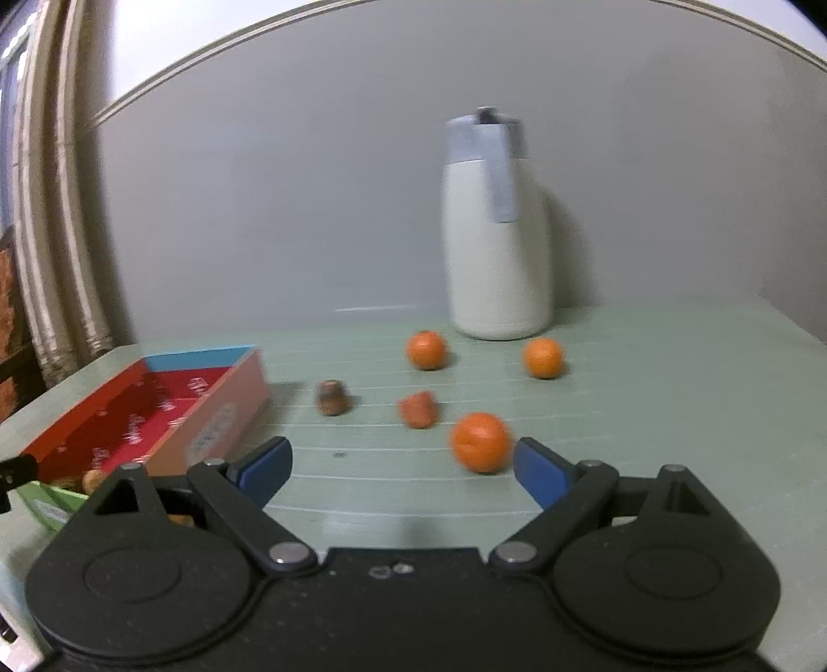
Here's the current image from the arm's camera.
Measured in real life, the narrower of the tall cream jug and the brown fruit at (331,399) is the brown fruit.
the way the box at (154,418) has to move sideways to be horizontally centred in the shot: right.
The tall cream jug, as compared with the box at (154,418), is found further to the right in the image.
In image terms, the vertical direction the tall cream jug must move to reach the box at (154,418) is down.
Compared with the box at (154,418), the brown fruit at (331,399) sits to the right in the photo.
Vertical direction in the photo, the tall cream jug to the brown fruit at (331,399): down.
